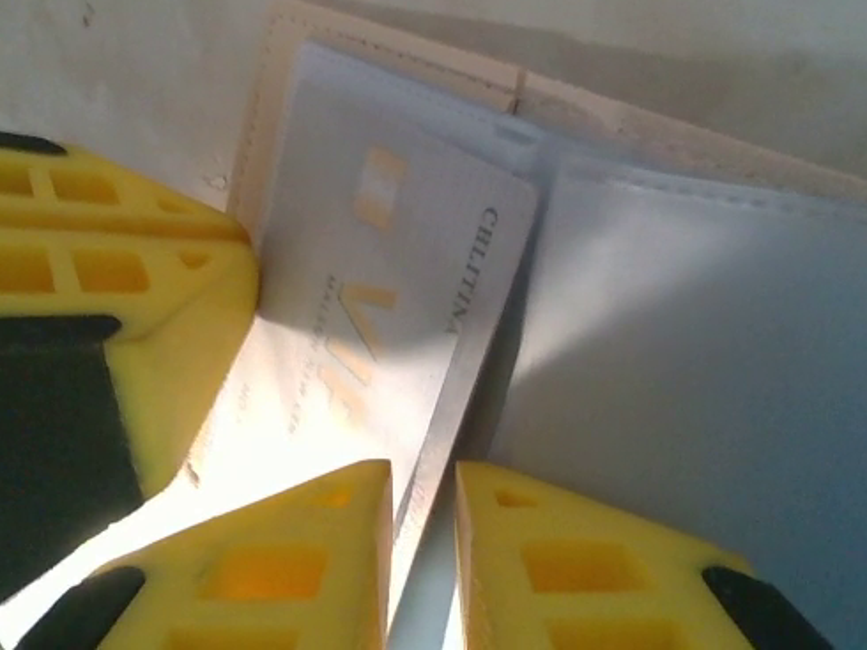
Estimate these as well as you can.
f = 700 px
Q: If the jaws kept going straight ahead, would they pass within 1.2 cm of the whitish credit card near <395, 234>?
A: no
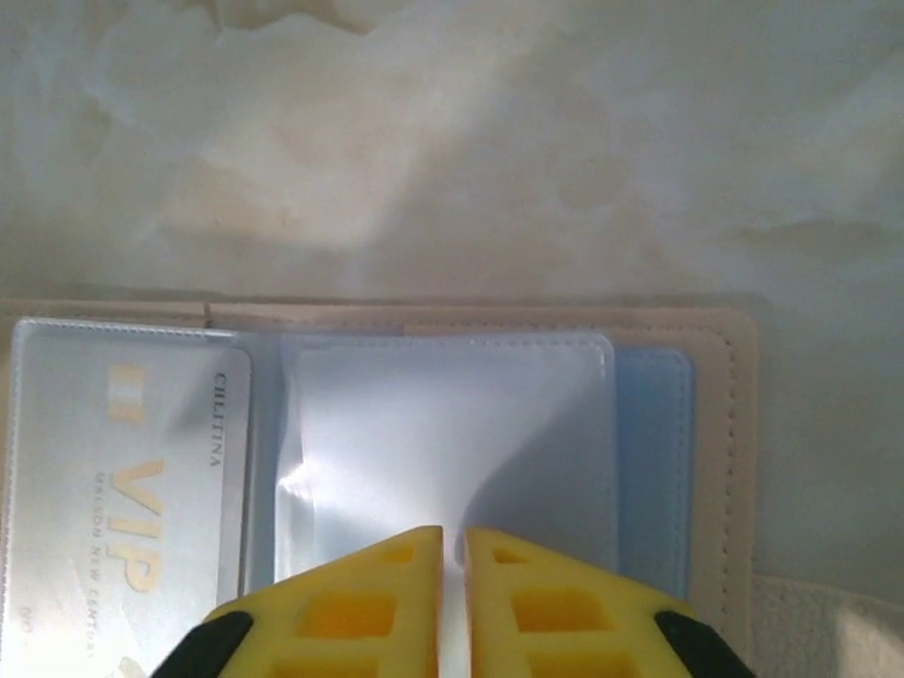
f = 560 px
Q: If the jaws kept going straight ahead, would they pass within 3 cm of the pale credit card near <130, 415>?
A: no
